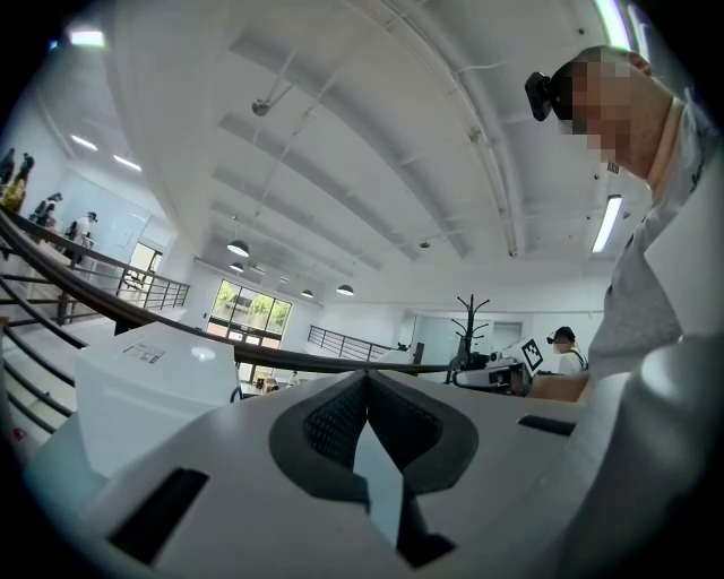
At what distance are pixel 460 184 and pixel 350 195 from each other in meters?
2.105

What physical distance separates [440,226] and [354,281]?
4.262 metres

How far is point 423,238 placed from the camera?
3.945m

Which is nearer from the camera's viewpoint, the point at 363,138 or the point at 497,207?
the point at 363,138

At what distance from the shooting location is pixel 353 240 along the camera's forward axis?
4.908 metres

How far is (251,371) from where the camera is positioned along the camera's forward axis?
6.376m

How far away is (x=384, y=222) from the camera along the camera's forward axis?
392.0 centimetres

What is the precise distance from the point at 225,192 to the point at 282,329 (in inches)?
217.09

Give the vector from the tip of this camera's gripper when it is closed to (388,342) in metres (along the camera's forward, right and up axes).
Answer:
(5.096, 0.793, -1.666)

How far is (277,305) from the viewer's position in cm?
693.1

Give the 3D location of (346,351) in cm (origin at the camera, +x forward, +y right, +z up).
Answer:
(587.7, -58.7, -227.6)

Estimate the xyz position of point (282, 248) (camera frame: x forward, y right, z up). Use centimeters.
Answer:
(569.9, -289.4, 141.6)

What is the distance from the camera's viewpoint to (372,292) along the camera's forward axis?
6067 mm

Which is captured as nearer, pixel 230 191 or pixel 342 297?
pixel 230 191

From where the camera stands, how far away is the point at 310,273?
7002 millimetres

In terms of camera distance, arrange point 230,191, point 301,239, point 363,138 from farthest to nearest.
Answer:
1. point 301,239
2. point 230,191
3. point 363,138

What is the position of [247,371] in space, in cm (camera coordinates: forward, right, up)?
(631.2, -516.8, -374.8)

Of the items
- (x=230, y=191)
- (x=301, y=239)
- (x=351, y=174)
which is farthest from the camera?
(x=301, y=239)

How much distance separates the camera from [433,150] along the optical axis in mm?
1921

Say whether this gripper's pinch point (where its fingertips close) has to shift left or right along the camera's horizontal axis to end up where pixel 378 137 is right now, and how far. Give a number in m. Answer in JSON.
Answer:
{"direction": "right", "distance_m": 0.206}

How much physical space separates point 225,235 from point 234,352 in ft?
22.608

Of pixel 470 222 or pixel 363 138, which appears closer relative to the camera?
pixel 363 138

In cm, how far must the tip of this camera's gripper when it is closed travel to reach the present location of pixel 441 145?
281.9

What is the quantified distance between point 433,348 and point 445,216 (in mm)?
3867

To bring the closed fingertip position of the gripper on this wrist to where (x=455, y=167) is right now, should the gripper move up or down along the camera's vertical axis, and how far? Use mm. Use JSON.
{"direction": "up", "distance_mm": 1840}

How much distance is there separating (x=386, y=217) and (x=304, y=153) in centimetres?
215.1

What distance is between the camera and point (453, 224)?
3196 millimetres
